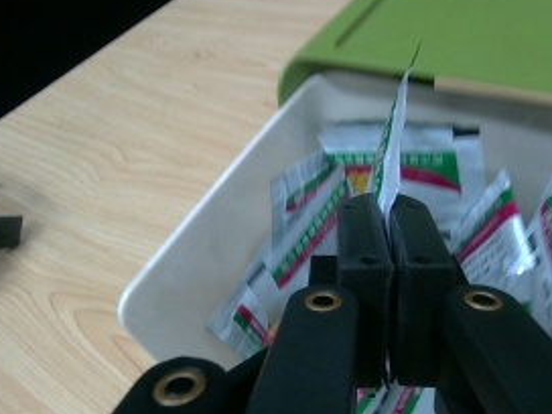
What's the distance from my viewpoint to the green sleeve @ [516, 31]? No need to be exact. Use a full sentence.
The z-distance from the camera to the green sleeve @ [516, 31] is 17 centimetres.
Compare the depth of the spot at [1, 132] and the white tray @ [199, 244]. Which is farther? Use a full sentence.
From the camera's viewpoint, the farther of the spot at [1, 132] and the white tray @ [199, 244] is the spot at [1, 132].
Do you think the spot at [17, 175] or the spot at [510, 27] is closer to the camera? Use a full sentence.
For the spot at [17, 175] versus the spot at [510, 27], closer to the camera is the spot at [510, 27].
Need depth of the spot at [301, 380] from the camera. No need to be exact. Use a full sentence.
The picture puts the spot at [301, 380] at a depth of 6 centimetres.
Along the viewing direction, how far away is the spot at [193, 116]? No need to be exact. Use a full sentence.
The spot at [193, 116] lies at roughly 42 centimetres from the camera.
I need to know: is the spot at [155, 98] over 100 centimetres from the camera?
no
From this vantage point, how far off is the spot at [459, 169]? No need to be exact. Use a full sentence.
The distance between the lens and the spot at [459, 169] is 17 centimetres.
